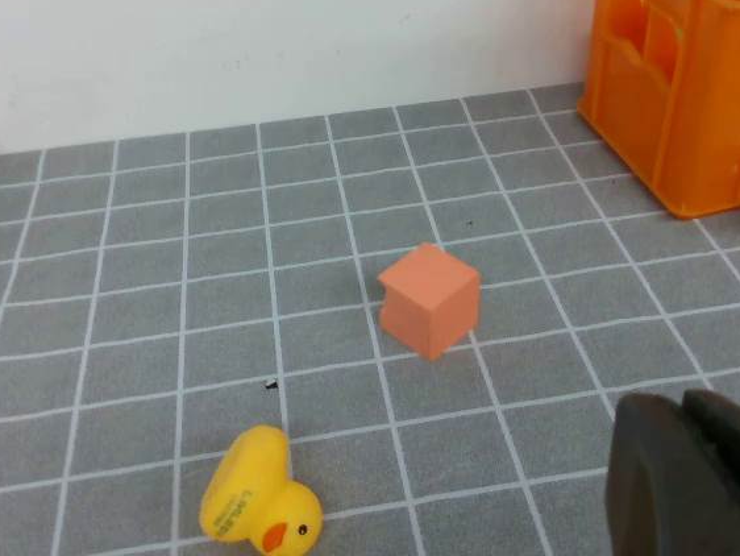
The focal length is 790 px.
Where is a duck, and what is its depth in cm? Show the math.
Pixel: (260, 510)
Opposite edges: (215, 474), (320, 507)
Apparent size = √((320 - 215)² + (507 - 474)²) = 110 px
Actual size ≈ 4.4 cm
Distance from the camera = focal length × actual size / apparent size = 790 × 4.4 / 110 = 31.6 cm
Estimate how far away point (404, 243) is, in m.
0.467
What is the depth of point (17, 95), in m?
0.543
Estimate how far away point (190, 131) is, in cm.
57.8
